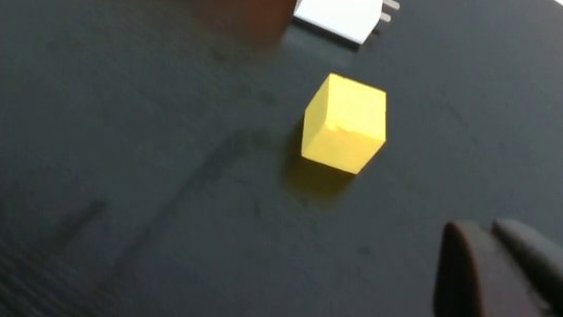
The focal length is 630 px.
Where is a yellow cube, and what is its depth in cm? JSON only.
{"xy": [343, 122], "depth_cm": 33.9}
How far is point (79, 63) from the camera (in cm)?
34.8
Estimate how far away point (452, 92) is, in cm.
44.3
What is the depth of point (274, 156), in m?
0.355
